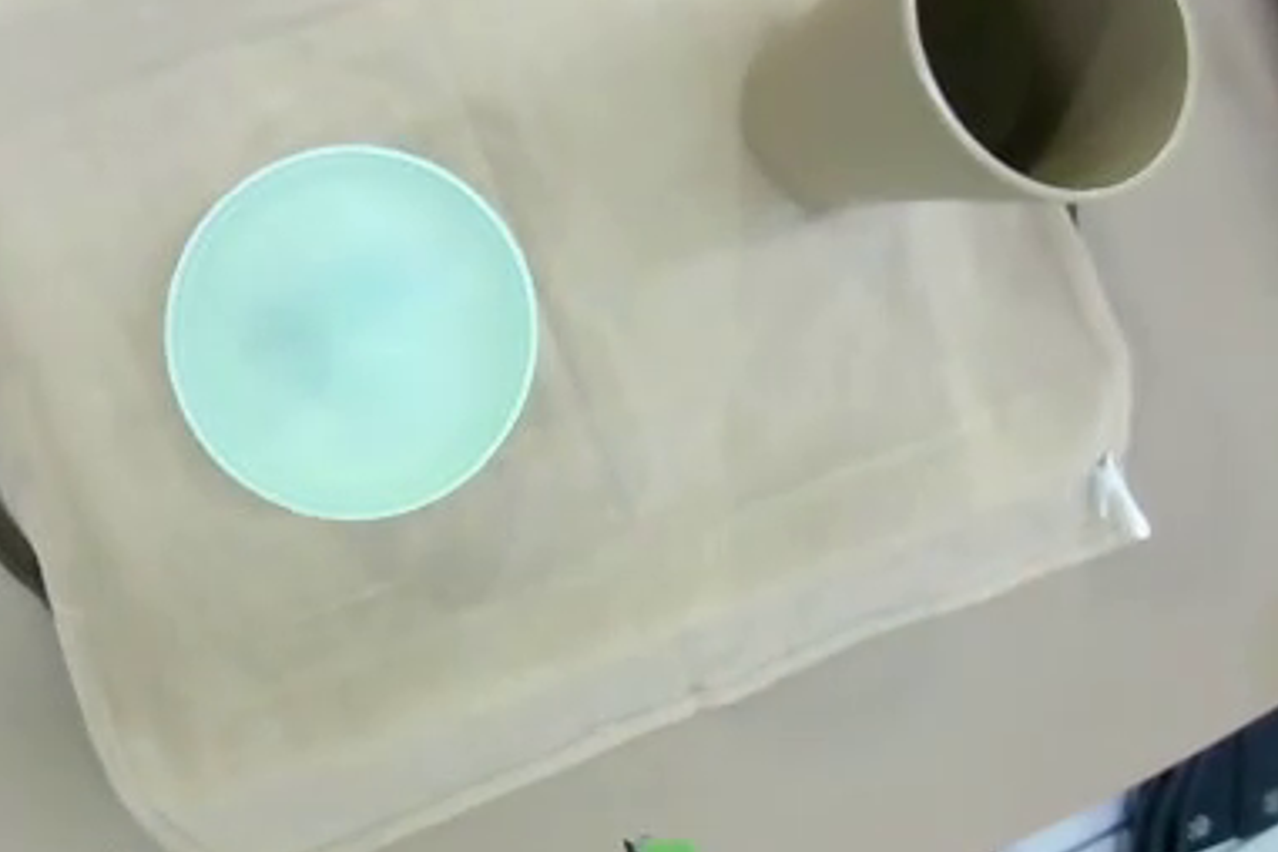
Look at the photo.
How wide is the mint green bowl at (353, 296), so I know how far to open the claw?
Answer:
11.6 cm
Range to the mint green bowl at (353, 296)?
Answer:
39.6 cm
